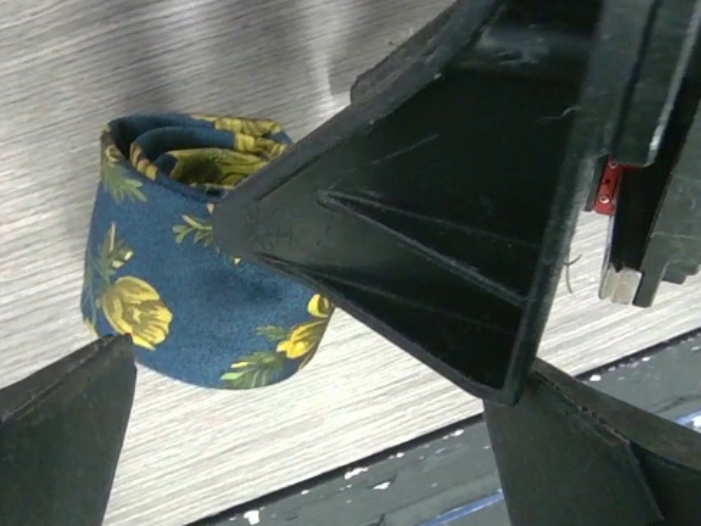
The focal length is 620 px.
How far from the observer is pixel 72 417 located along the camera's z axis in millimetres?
108

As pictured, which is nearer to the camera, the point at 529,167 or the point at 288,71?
the point at 529,167

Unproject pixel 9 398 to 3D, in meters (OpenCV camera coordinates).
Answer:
(-0.055, 0.022, 0.096)

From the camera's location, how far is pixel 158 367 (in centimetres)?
18.0

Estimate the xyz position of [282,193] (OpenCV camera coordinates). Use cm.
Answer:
(-1.5, -1.5, 13.1)

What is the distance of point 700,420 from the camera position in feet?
1.260

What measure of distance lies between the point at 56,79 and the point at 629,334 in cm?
29.7

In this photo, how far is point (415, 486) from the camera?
0.337 metres

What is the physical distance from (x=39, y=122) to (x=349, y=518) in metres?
0.249

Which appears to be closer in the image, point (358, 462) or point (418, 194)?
point (418, 194)

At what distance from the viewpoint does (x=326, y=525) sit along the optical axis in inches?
12.95

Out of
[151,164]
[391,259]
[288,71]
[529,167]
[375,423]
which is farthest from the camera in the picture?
[375,423]

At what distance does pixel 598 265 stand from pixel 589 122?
24.1 centimetres

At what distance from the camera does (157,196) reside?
162 millimetres

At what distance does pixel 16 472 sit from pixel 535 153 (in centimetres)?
9.3

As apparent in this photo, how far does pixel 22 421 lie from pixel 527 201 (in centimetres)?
8.7

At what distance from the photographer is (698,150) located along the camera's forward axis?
0.104m

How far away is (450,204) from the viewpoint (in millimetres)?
115

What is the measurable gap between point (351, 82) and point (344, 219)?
0.380 ft

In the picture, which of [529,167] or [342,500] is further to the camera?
[342,500]

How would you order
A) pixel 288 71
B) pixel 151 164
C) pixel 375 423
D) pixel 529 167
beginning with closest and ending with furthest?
1. pixel 529 167
2. pixel 151 164
3. pixel 288 71
4. pixel 375 423

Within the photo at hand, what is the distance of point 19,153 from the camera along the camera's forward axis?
20.3cm

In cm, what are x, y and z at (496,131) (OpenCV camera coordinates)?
(2.3, -2.1, 10.2)
